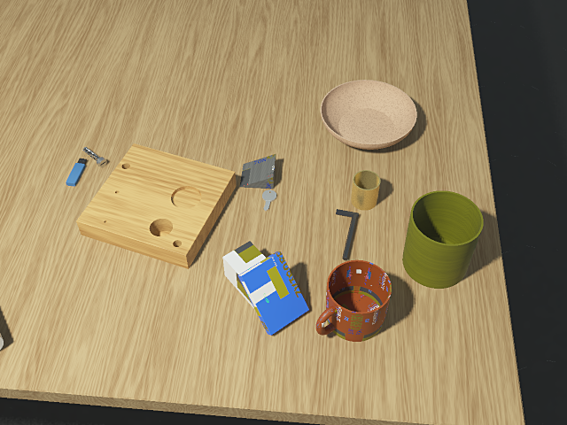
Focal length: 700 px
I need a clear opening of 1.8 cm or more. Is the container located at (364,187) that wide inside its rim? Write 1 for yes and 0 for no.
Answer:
1
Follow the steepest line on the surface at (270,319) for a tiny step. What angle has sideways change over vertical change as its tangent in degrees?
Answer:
44
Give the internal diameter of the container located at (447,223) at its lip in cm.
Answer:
8.7
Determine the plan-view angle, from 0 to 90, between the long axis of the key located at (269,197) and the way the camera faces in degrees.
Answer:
2
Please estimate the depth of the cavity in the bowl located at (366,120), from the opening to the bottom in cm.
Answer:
3.5
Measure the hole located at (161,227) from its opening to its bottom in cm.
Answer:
2.8
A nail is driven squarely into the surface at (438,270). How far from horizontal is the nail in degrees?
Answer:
1
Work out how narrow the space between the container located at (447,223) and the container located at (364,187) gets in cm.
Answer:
7.9
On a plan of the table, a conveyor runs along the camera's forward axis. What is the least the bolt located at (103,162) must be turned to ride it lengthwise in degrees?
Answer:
47
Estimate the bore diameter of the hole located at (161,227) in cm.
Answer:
3.2
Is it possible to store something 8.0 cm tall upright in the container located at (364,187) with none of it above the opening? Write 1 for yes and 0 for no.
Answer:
0
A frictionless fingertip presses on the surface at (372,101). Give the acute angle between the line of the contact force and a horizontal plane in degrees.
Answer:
53
